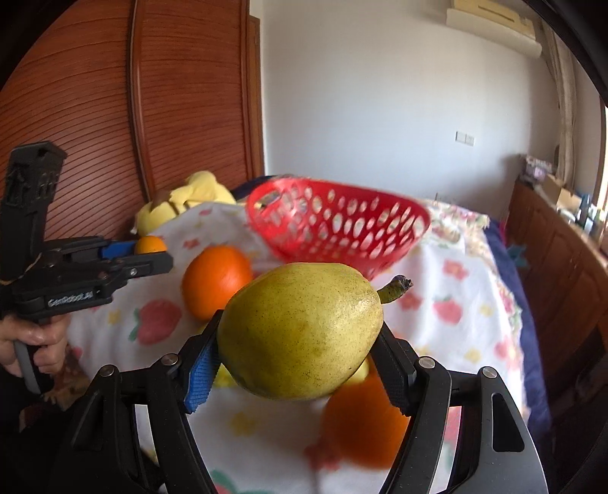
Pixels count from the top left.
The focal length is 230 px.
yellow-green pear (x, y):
<300, 328>
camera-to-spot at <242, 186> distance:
133.0 cm
